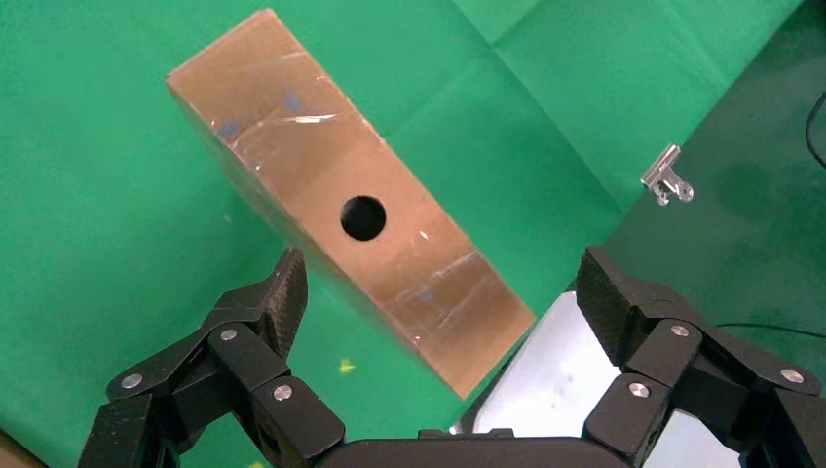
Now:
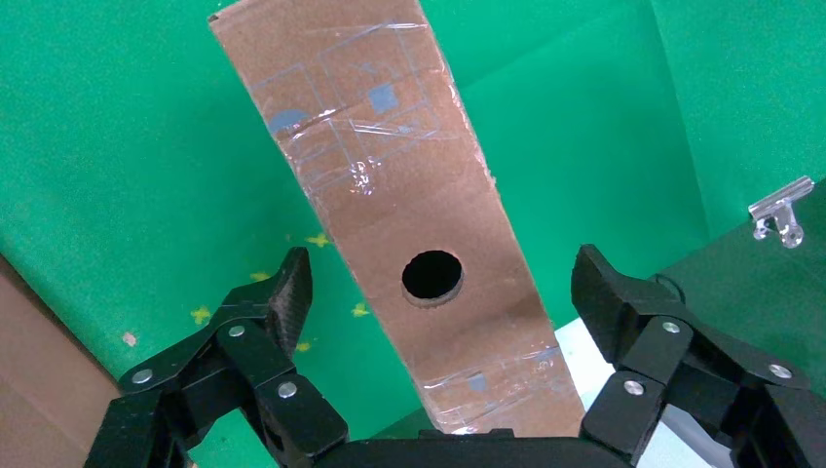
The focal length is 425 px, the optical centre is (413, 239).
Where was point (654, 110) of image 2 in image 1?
[533, 127]
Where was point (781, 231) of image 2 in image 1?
[674, 190]
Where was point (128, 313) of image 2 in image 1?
hidden
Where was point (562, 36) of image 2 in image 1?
[440, 92]
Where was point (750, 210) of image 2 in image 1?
[643, 181]
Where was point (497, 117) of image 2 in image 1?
[412, 163]
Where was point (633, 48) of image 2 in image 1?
[497, 86]
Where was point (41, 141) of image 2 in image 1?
[22, 286]
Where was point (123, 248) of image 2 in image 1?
[111, 367]
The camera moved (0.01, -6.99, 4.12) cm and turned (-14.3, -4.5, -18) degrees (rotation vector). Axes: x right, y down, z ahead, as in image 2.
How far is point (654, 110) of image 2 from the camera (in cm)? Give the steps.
Same point in image 1: (533, 127)
Lens distortion: small
Without the rotation = (533, 127) rotated by (14.3, 4.5, 18) degrees = (633, 55)
Shift in y = 55 − 110 = -55 px
Pixels from centre = 55 − 239 = -184 px
Depth = (focal length × move down − pixels from centre × move ahead) / shift = (425 × (-6.99) − (-184) × 4.12) / (-55) = (-2970.75 − (-758.08)) / (-55) = -2212.67 / (-55) = 40.2 cm
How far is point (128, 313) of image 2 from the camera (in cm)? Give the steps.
Same point in image 1: hidden, so can't triangulate
Depth by eye ≈ 35.5 cm
